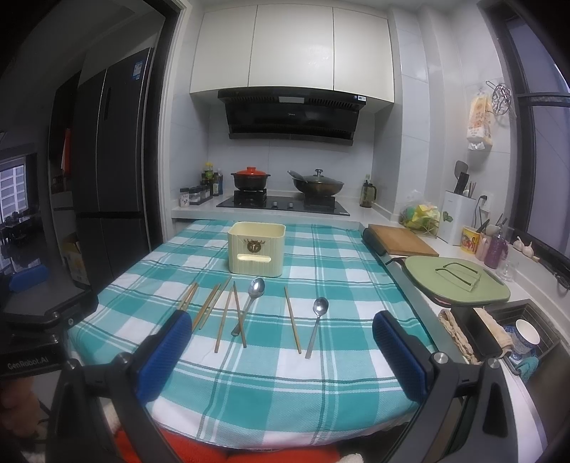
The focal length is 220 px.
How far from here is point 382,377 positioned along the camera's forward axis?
0.984 ft

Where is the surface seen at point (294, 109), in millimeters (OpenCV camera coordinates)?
(85, -868, 1198)

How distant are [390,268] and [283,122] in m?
1.139

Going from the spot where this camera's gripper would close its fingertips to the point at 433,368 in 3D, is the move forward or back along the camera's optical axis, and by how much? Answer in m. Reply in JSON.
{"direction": "back", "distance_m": 0.069}

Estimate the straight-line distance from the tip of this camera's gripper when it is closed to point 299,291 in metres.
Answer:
0.445

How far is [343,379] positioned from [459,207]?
0.922 m

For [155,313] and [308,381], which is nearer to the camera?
[308,381]

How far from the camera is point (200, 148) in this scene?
4.449 ft

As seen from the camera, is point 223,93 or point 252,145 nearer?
point 223,93

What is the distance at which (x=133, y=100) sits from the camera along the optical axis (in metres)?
0.815

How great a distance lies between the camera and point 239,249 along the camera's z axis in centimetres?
60.1

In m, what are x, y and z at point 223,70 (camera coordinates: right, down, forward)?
(-0.344, -1.052, 0.961)

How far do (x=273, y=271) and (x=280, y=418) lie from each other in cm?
41.7

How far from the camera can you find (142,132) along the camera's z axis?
879 millimetres

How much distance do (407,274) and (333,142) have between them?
48.26 inches

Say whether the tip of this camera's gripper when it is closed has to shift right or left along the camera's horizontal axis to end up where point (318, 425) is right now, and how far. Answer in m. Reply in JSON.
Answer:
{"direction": "right", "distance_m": 0.052}

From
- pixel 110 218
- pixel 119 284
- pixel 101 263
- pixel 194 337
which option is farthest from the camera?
pixel 101 263

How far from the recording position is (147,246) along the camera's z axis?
112.6cm

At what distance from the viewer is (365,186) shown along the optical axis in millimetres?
1407

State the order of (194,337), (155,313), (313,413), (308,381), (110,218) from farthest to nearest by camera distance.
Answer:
(110,218) → (155,313) → (194,337) → (308,381) → (313,413)

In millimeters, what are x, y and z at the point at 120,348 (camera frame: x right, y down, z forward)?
(-311, 198, 305)

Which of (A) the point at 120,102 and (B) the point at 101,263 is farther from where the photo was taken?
(B) the point at 101,263

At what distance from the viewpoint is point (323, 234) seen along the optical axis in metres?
0.997

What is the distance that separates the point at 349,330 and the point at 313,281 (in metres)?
0.215

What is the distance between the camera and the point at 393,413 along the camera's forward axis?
232mm

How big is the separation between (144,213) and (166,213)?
0.150 m

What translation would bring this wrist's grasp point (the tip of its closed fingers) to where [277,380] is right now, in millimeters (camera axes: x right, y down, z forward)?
(-7, 180, 177)
